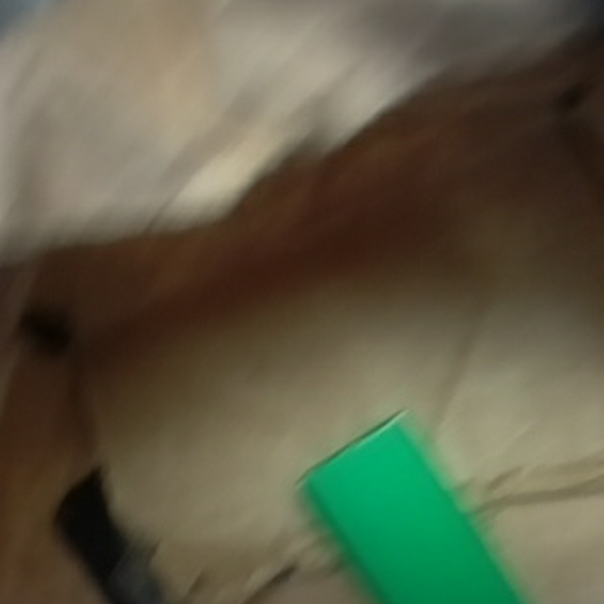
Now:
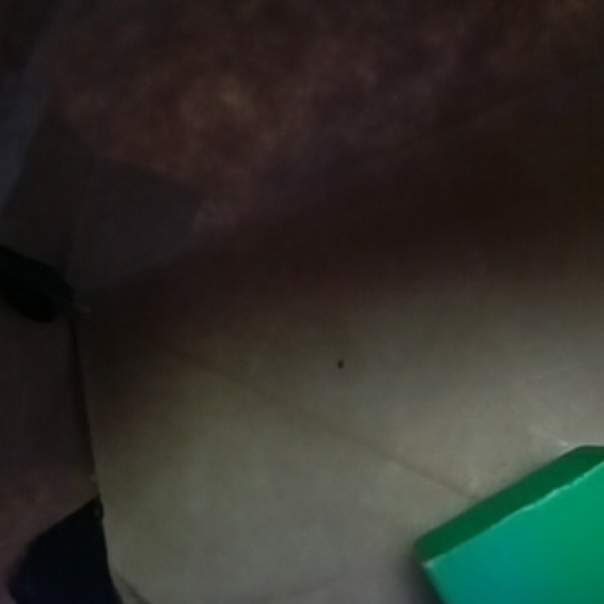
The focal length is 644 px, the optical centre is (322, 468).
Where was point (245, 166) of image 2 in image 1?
[189, 248]
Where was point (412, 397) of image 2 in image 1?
[301, 390]
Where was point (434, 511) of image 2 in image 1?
[317, 460]
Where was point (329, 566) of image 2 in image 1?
[254, 497]
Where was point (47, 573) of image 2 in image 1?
[73, 514]
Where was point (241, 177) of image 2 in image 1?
[187, 255]
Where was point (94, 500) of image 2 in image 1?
[96, 468]
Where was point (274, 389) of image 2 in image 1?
[215, 389]
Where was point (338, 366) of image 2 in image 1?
[254, 373]
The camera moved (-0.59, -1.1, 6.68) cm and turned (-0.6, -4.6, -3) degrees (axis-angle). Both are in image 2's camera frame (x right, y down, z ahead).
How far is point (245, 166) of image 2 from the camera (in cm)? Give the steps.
Same point in image 1: (189, 248)
Lens distortion: small
Corrected for the turn = (189, 248) rotated by (0.6, 4.6, 3) degrees = (253, 238)
Disparity in y = 238 - 166 = 72 px
Pixels from centre = 238 - 468 = -230 px
Depth = (focal length * move down - pixels from centre * move ahead) / disparity = (644 * (-1.1) - (-230) * 6.68) / 72 = (-708.4 - (-1536.4)) / 72 = 828 / 72 = 11.5 cm
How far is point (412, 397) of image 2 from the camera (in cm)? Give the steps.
Same point in image 1: (301, 390)
Lens distortion: small
Corrected for the turn = (301, 390) rotated by (0.6, 4.6, 3) degrees = (357, 383)
Disparity in x = 357 - 412 = -55 px
Pixels from centre = 357 - 322 = 35 px
Depth = (focal length * move right - pixels from centre * move ahead) / disparity = (644 * (-0.59) - 35 * 6.68) / (-55) = (-379.96 - 233.8) / (-55) = -613.76 / (-55) = 11.2 cm
